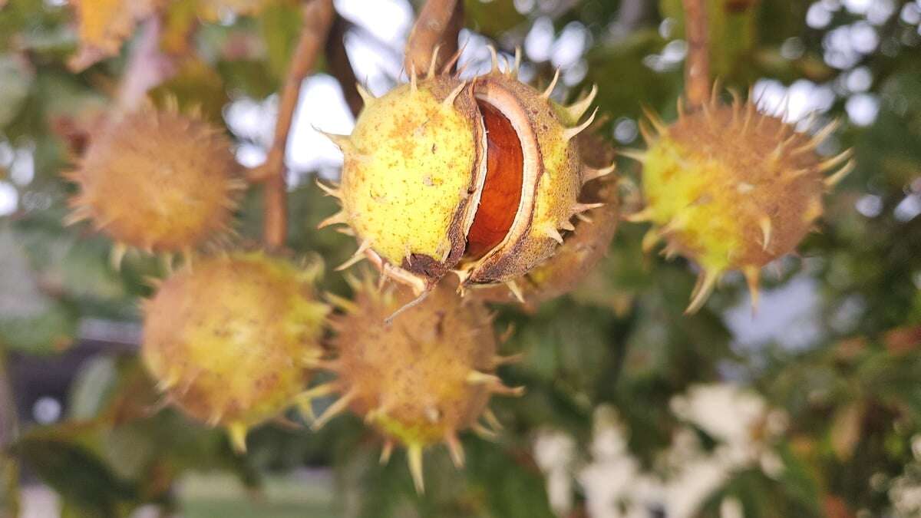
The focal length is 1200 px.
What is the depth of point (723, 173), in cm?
31.1
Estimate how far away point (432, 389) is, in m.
0.324
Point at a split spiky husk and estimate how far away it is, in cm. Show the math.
Location: (462, 178)
Opposite edges: (321, 225), (609, 169)
Apparent size = √((609 - 321)² + (225 - 169)²) = 293 px
Physical size ≈ 6.2 cm
Depth = focal length · physical size / apparent size = 1200 · 6.2 / 293 = 25.4 cm
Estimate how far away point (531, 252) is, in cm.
25.8
